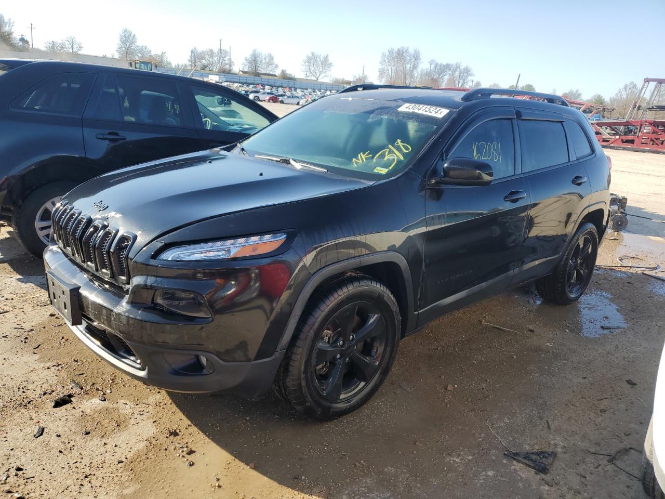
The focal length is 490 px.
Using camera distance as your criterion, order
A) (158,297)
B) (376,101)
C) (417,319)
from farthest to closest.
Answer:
1. (376,101)
2. (417,319)
3. (158,297)

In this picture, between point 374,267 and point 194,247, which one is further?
point 374,267

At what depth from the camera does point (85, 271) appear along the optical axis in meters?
2.57

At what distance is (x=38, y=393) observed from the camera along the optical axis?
9.29 ft

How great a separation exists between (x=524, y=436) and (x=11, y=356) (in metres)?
3.23

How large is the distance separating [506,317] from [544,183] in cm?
132

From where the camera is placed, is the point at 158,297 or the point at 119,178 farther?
the point at 119,178

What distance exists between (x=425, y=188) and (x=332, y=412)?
4.59ft

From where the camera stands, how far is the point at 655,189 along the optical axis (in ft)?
41.8

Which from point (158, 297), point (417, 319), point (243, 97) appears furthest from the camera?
point (243, 97)

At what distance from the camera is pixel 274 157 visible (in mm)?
3340

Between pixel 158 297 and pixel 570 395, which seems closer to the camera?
pixel 158 297

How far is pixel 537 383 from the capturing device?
3432 millimetres

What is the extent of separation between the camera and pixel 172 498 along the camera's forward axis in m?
2.21

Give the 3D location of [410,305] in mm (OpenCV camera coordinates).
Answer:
(471, 339, 2973)

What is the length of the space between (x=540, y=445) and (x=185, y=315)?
2096mm

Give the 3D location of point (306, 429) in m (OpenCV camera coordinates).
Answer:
(-0.14, 1.00, 2.74)

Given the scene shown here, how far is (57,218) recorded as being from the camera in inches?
112

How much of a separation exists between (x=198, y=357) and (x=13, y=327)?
6.88 feet

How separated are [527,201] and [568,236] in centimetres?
99

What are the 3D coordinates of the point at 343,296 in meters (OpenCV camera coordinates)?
(0.06, 0.24, 2.54)

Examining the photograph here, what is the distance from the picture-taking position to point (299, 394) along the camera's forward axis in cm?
253

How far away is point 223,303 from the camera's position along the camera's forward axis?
84.5 inches
